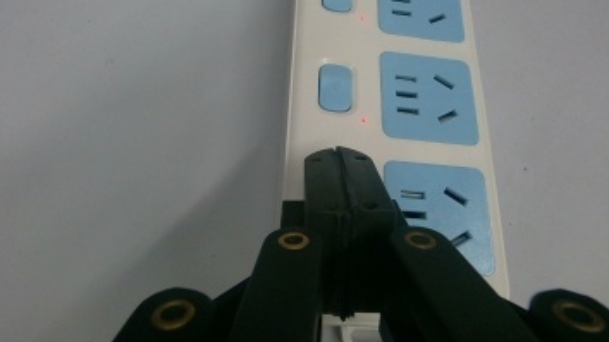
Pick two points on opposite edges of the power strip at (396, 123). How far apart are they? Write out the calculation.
Physical size ≈ 7.0 cm
Opposite edges: (288, 123), (485, 123)
Apparent size = 485 − 288 = 197 px
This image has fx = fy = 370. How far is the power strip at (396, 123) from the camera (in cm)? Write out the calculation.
Distance from the camera = focal length × physical size / apparent size = 370 × 7.0 / 197 = 13.1 cm
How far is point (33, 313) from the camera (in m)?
0.119
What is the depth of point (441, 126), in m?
0.128
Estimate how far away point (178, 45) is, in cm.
15.8
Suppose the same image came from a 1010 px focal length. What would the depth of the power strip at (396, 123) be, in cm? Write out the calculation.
Distance from the camera = focal length × physical size / apparent size = 1010 × 7.0 / 197 = 35.9 cm
